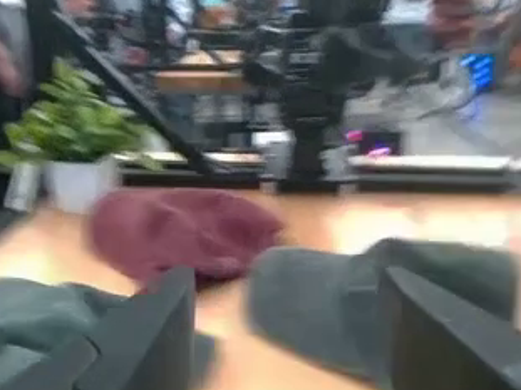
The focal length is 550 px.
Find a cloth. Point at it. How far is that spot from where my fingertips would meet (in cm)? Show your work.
Where the fingertips would meet: at (291, 301), depth ≈ 10.9 cm
Cloth: at (201, 230), depth ≈ 52.6 cm
Forward = object depth − fingertip depth = 52.6 − 10.9 = 41.7 cm
Right of the fingertips ≈ -4.6 cm
Down from the fingertips ≈ 0.2 cm
Straight-line distance = √(forward² + right² + down²) = √(41.7² + (-4.6)² + 0.2²) = 42.0 cm
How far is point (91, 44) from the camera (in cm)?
75.6
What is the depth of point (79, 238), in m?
0.609
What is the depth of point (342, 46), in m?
0.562
